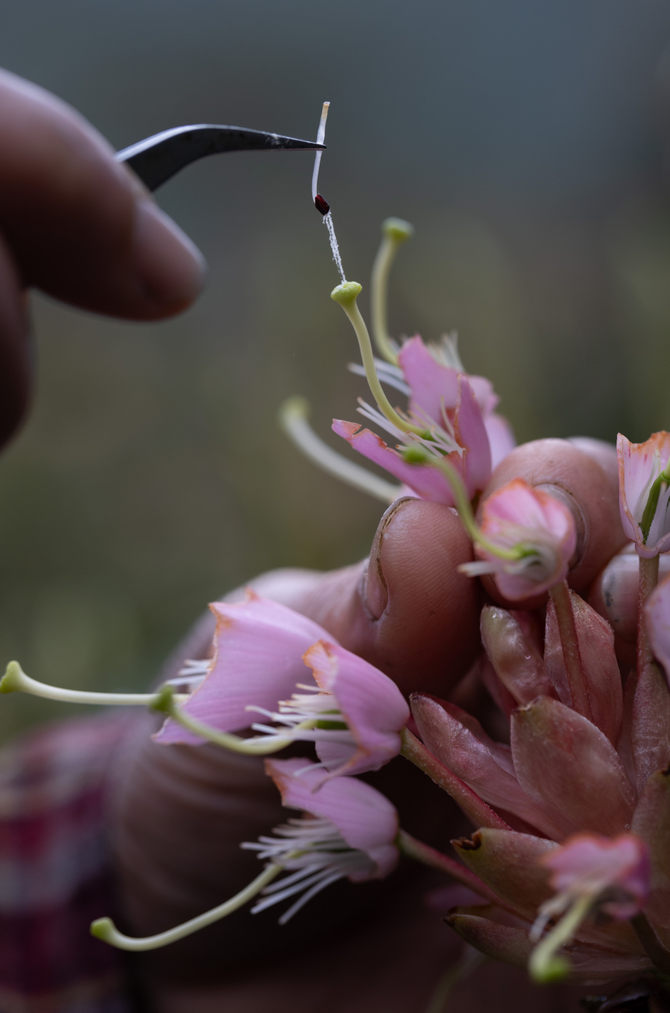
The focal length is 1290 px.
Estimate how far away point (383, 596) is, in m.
0.19
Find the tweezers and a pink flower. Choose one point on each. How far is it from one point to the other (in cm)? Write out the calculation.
Tweezers: pixel (197, 146), depth ≈ 19.9 cm
Pink flower: pixel (307, 715), depth ≈ 16.3 cm
Gap across the image ≈ 8.4 cm
Depth gap = 19.9 - 16.3 = 3.6 cm
Total distance = √(gap across the image² + depth gap²) = √(8.4² + 3.6²) = 9.1 cm
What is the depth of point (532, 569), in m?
0.15
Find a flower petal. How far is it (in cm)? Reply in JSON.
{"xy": [248, 664], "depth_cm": 16.6}
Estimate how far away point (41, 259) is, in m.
0.23
